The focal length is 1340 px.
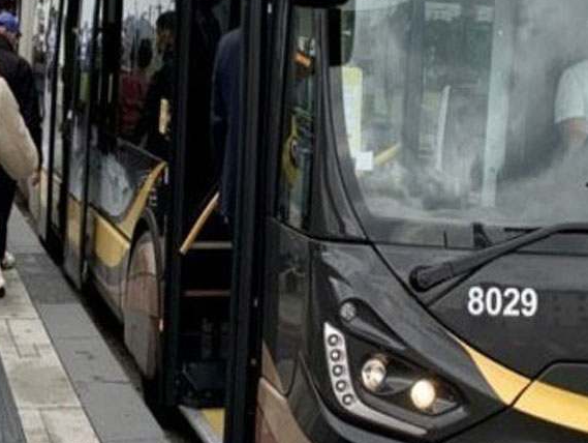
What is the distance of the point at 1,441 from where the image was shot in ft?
18.9

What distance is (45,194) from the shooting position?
1070 centimetres

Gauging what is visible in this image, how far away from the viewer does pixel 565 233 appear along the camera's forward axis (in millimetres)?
3884

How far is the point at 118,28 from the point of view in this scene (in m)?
7.65

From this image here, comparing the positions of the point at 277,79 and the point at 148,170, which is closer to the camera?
the point at 277,79

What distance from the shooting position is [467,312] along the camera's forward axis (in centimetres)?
382

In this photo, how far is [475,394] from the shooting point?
3.79 m

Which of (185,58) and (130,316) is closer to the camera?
(185,58)

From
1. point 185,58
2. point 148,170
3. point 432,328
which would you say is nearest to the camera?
point 432,328

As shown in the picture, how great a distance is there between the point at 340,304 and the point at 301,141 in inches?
21.9

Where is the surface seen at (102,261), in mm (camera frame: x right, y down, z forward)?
(-1108, 229, 7832)

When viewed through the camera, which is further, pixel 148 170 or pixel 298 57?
pixel 148 170

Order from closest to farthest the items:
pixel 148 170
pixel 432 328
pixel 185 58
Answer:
1. pixel 432 328
2. pixel 185 58
3. pixel 148 170

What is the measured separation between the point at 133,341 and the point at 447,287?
120 inches

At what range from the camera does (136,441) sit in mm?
5985

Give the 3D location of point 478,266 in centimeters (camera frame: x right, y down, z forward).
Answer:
(53, 13, 383)

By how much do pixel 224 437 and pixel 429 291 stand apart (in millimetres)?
1211

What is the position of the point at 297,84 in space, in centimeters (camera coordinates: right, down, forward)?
(1, -43, 416)

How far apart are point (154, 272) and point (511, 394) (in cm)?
258

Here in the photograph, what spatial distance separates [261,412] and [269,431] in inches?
4.4

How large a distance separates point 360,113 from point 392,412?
880mm

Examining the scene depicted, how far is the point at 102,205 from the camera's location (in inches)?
309

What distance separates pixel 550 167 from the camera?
13.0 feet
